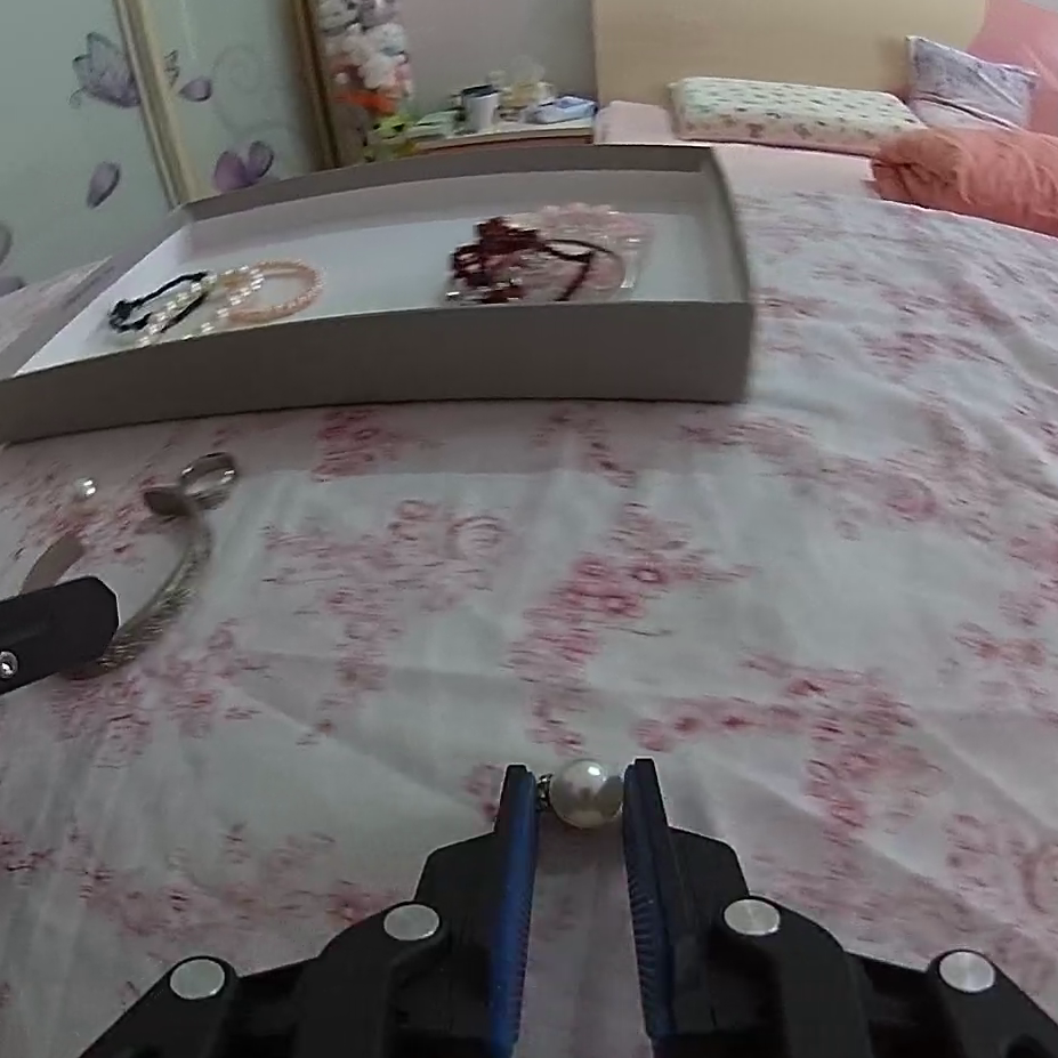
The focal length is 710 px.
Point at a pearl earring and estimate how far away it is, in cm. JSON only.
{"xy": [586, 793], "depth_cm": 12.3}
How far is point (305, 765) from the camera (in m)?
0.14
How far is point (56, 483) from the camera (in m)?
0.21
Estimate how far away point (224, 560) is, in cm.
17.7
